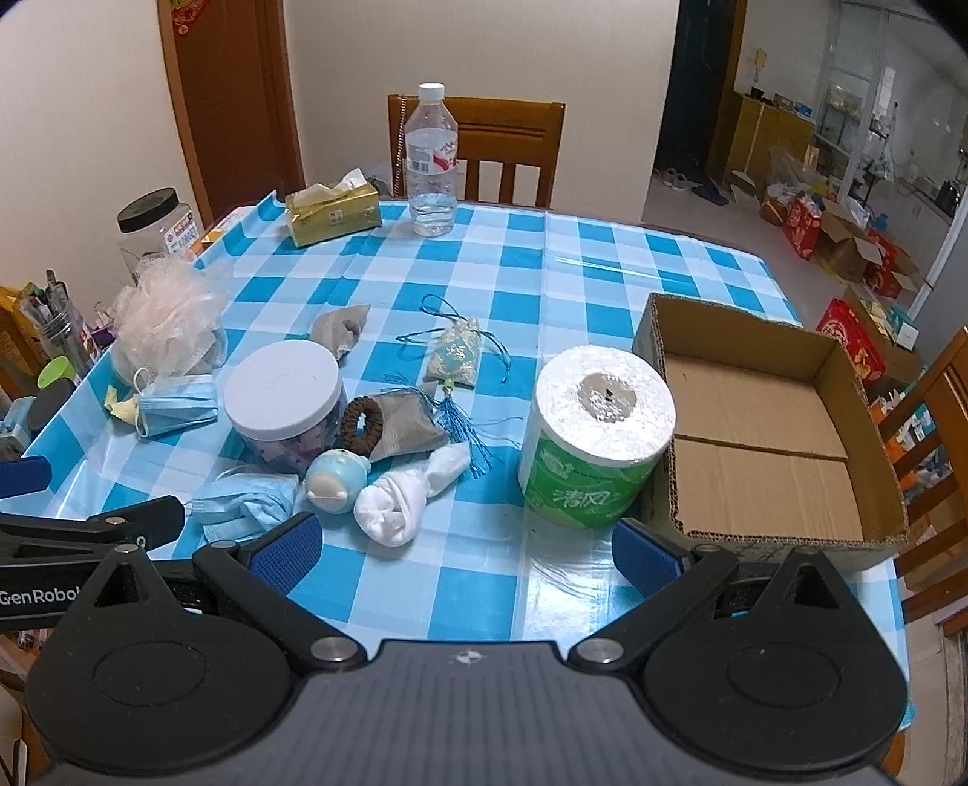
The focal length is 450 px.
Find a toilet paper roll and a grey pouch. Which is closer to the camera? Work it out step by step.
Toilet paper roll: at (603, 410), depth ≈ 27.5 cm
Grey pouch: at (337, 328), depth ≈ 43.1 cm
Compare the depths: 27.5 < 43.1
Closer: toilet paper roll
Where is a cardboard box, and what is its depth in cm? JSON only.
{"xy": [774, 459], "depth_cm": 35.2}
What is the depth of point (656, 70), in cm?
141.3
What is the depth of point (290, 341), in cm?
35.3
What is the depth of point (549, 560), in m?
0.312
